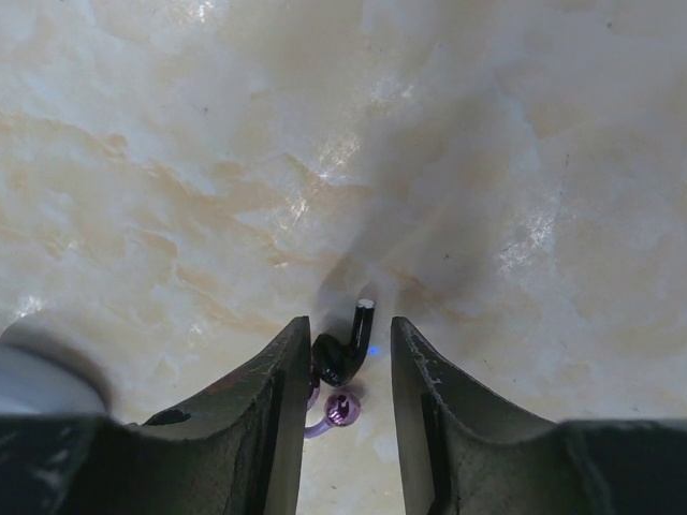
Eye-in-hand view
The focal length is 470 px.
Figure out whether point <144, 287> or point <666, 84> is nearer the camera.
point <666, 84>
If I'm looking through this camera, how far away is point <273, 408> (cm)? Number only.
8.1
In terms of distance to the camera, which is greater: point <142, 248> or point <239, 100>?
point <142, 248>
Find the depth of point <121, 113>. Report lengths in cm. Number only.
14.7
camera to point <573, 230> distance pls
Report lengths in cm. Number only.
13.1
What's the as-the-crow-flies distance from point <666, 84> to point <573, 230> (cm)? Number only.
4.3
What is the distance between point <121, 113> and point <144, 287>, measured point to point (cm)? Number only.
6.1
